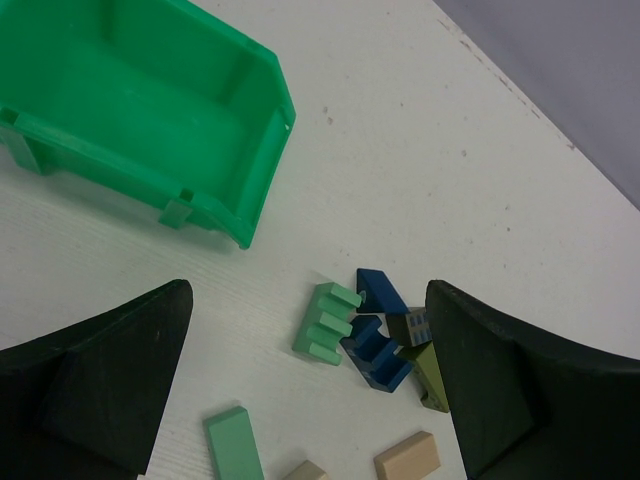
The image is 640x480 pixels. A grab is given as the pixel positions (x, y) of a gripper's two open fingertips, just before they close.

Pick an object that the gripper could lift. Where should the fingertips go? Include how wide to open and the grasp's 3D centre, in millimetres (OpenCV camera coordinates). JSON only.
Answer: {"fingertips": [[305, 371], [337, 279]], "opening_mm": 81, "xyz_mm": [-3, 67, 326]}

